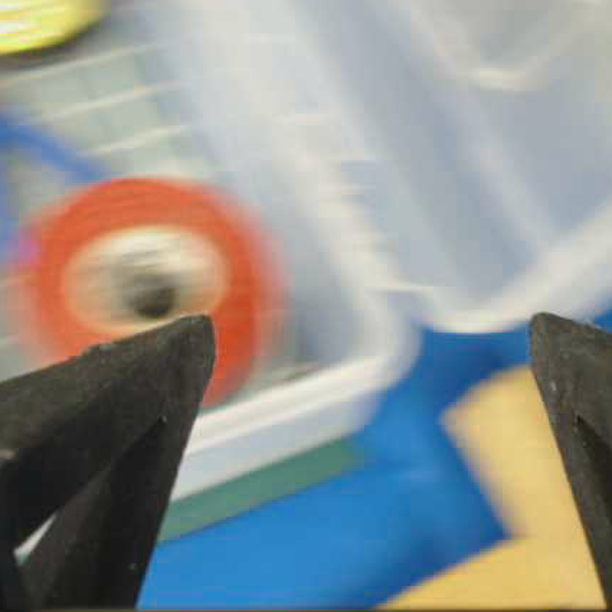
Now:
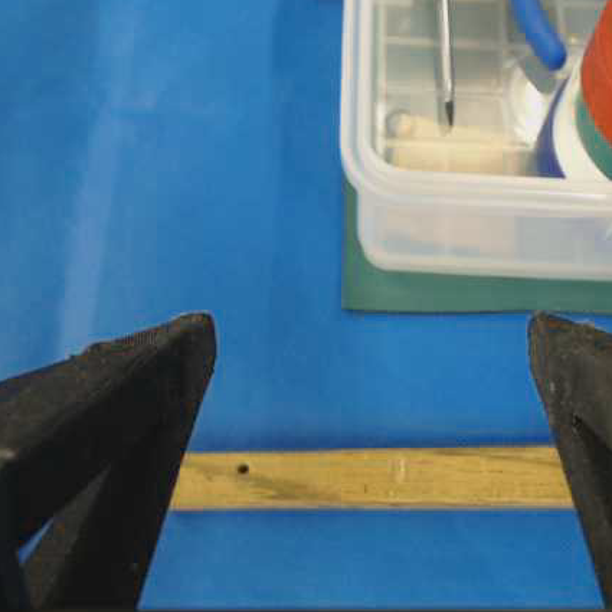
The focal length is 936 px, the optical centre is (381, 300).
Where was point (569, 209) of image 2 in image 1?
hidden
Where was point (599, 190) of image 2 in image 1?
hidden
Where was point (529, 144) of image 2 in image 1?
hidden
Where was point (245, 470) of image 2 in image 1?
out of view
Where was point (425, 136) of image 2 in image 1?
out of view
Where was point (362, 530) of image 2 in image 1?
out of view
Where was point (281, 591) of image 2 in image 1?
out of view
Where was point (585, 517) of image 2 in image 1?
on the gripper
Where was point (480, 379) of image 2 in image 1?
out of view
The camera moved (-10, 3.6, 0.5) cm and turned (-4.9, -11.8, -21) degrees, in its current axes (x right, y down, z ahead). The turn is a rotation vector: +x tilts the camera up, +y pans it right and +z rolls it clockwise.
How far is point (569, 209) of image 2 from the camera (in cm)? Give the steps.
Match in image 1: hidden, so can't triangulate
Depth by eye ≈ 28.0 cm
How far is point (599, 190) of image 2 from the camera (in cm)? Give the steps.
Match in image 1: hidden, so can't triangulate
Depth by eye ≈ 27.7 cm
